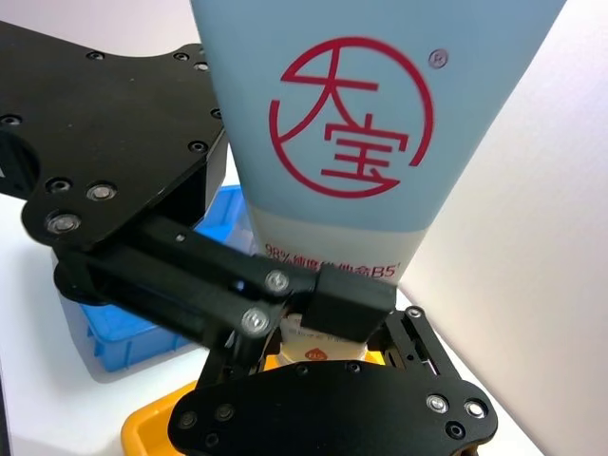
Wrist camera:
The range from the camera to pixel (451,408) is 10.6 centimeters.
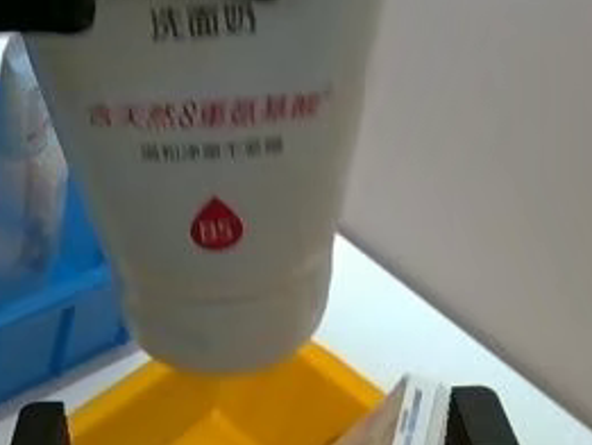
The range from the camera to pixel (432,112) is 57.0 centimeters.
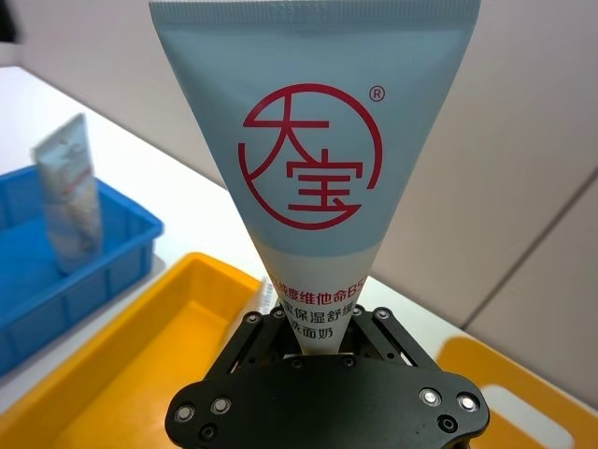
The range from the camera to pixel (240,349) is 13.8 centimeters.
